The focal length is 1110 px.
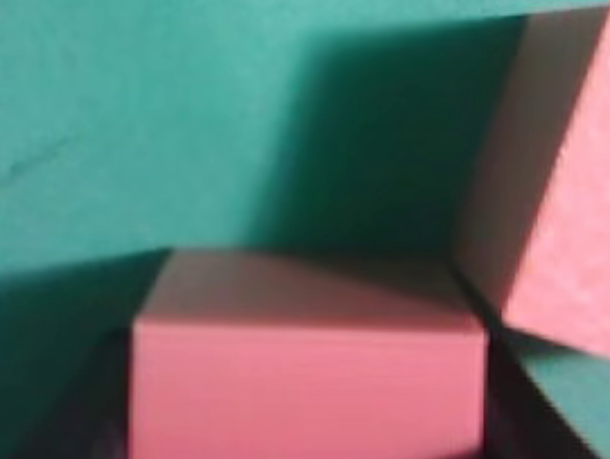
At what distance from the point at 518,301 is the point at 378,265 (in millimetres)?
25

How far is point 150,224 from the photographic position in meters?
0.13

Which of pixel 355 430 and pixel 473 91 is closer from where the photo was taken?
pixel 355 430

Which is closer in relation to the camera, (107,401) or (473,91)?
(107,401)

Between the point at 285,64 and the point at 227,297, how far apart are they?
0.03m

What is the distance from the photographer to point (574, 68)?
100 mm

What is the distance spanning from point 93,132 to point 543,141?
0.166 feet

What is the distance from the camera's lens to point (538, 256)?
98mm

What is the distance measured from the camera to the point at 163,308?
0.10 m

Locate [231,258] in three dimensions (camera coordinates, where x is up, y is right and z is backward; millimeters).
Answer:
(-3, -8, -122)

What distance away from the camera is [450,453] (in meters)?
0.10

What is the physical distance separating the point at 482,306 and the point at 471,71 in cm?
2.7

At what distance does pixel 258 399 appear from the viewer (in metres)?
0.10

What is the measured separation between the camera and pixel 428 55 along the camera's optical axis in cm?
12.4

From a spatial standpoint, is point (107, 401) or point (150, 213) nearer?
point (107, 401)

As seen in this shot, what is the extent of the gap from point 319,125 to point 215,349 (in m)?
0.04

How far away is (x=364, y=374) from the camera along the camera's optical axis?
0.10m

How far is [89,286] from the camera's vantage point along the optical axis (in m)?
0.13

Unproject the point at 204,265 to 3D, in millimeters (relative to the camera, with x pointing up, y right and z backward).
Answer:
(-4, -11, -118)

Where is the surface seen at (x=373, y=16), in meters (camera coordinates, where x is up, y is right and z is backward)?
(0.024, 0.008, -0.123)
